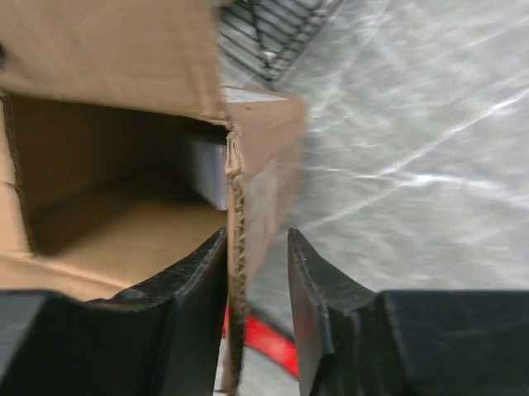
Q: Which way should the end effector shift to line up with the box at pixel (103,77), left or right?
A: left
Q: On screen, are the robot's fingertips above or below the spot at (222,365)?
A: above
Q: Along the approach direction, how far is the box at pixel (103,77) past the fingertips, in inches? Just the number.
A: 1.3
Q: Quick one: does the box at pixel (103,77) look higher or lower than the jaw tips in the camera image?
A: higher
